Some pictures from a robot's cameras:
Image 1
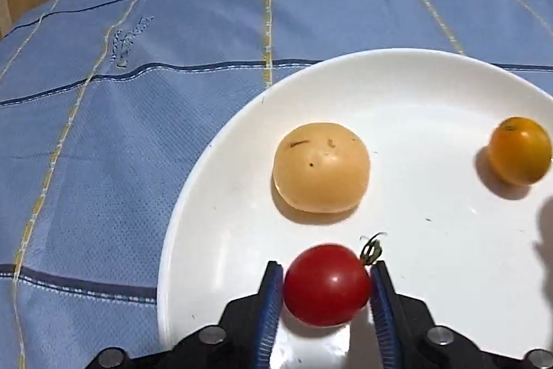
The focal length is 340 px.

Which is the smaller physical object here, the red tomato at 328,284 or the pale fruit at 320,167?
red tomato
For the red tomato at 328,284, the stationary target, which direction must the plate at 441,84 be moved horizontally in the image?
left
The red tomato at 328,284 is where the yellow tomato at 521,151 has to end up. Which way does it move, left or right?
left
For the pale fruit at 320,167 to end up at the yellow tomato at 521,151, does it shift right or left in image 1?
right
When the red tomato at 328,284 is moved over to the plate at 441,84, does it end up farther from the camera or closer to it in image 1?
farther
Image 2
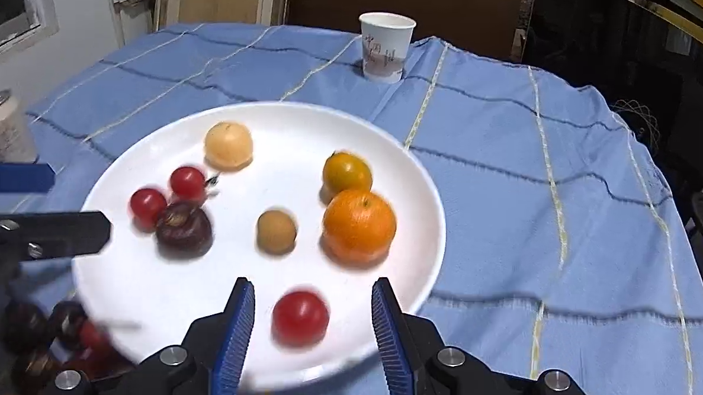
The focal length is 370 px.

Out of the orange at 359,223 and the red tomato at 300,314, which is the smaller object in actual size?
red tomato
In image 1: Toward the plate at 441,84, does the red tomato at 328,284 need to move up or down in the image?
up
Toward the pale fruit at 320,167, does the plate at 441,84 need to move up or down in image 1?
down
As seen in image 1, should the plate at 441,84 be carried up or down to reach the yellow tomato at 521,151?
down
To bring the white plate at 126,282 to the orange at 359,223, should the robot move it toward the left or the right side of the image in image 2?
right
